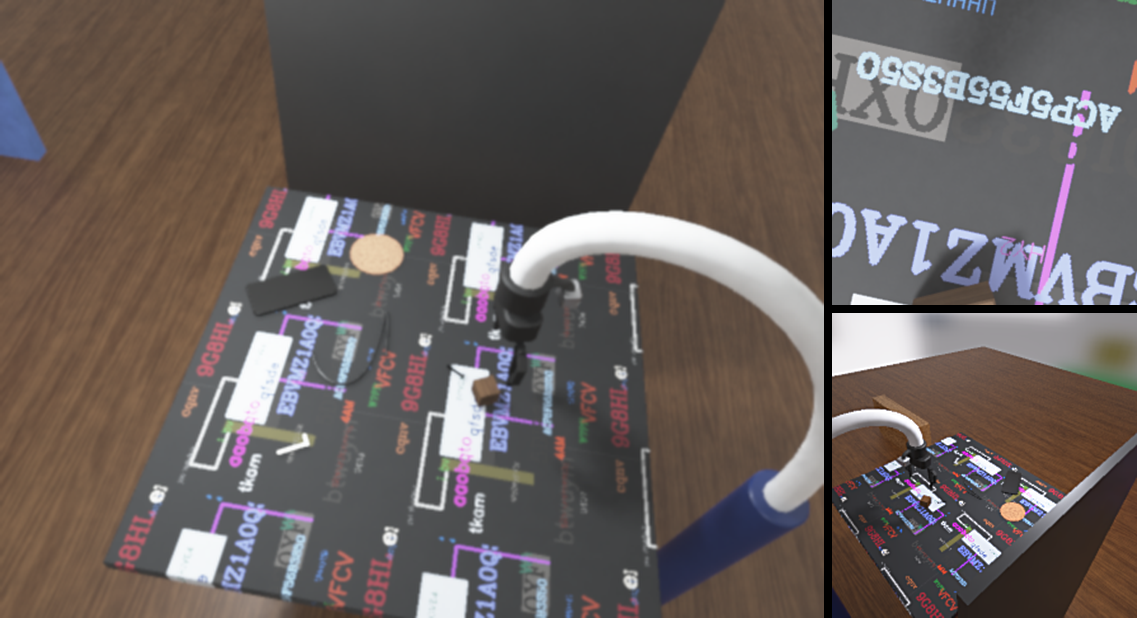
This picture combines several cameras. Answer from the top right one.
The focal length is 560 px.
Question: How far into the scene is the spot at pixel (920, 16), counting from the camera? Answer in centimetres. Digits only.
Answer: 25.5

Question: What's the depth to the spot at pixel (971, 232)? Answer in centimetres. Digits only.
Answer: 25.5

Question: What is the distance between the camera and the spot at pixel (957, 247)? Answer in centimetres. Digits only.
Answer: 25.4

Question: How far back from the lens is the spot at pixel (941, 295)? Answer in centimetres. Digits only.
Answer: 24.6

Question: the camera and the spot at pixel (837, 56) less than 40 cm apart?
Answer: Yes

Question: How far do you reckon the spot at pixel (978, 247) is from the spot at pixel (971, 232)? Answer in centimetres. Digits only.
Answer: 0.7

